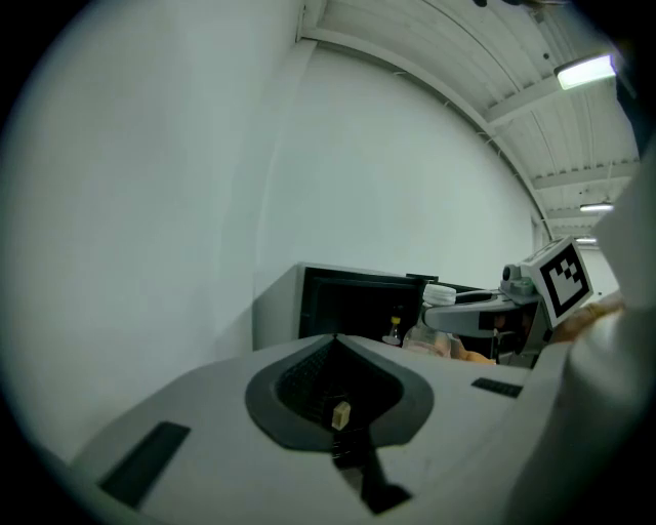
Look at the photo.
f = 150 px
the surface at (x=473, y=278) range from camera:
102 centimeters
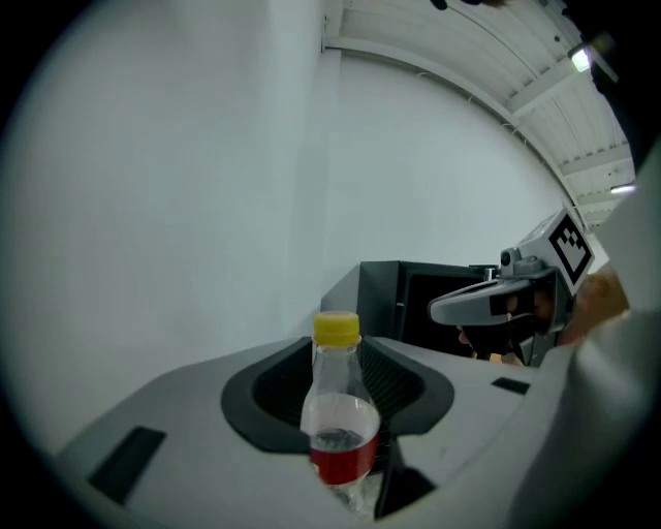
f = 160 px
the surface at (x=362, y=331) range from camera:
60 centimeters
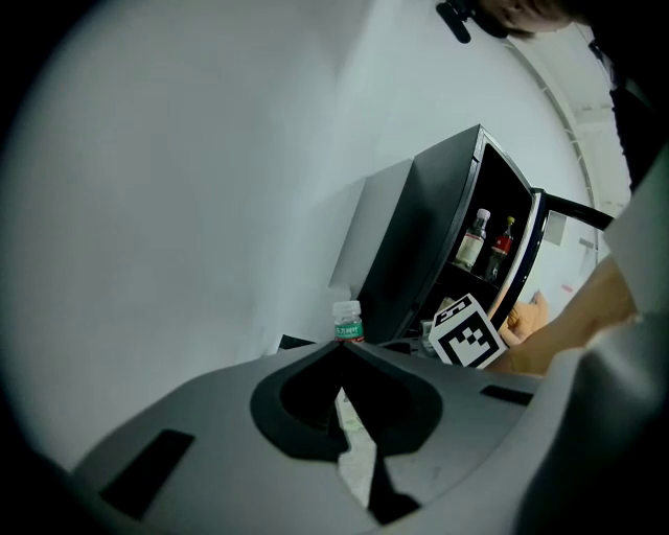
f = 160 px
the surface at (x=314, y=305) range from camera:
67 centimeters
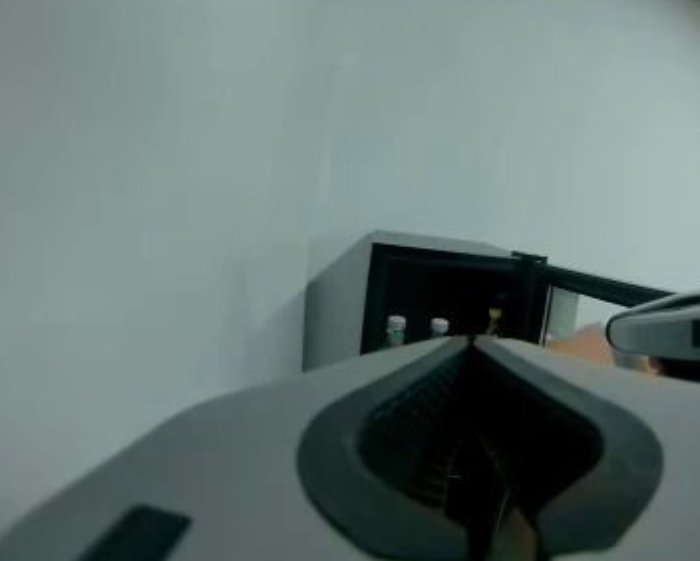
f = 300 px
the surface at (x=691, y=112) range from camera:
67 centimeters
